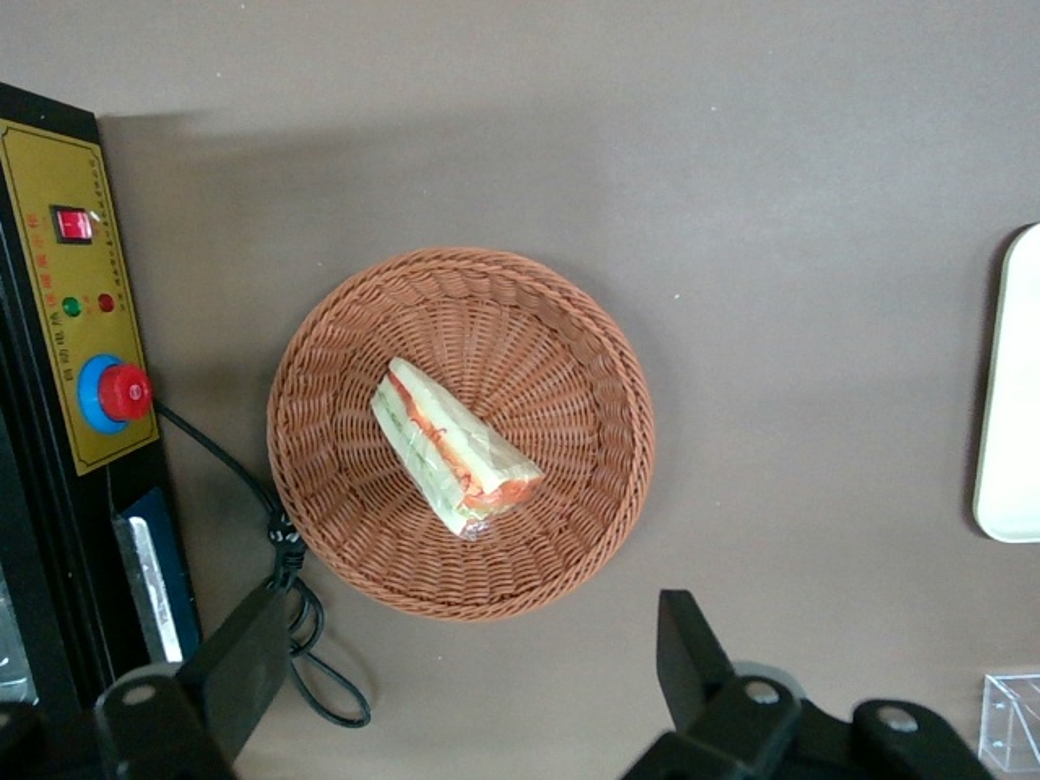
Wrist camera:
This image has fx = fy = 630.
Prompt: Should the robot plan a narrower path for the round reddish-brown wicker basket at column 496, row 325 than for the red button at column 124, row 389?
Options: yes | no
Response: no

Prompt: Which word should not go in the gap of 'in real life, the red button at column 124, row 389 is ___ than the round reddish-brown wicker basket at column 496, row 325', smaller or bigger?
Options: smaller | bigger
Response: bigger

